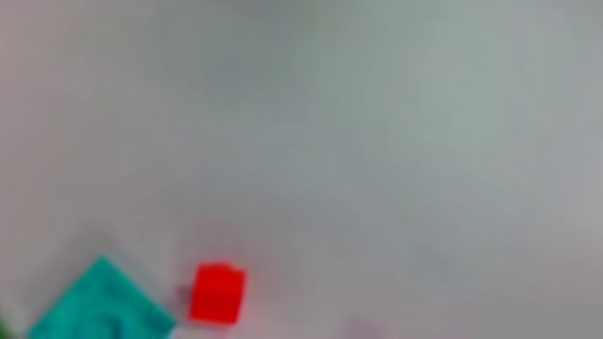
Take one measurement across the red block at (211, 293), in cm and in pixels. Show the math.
Physical size: about 1.6 cm
Endpoints: (191, 291), (243, 297)
Size in pixels = sqrt((243 - 191)^2 + (297 - 291)^2) = 52 px
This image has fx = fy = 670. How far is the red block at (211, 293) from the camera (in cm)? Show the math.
Distance from the camera = focal length * physical size / size in pixels = 670 * 1.6 / 52 = 20.6 cm
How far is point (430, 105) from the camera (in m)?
0.26
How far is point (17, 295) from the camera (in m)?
0.21
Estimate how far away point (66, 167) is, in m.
0.22
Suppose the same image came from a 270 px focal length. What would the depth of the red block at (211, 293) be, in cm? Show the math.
Distance from the camera = focal length * physical size / size in pixels = 270 * 1.6 / 52 = 8.3 cm
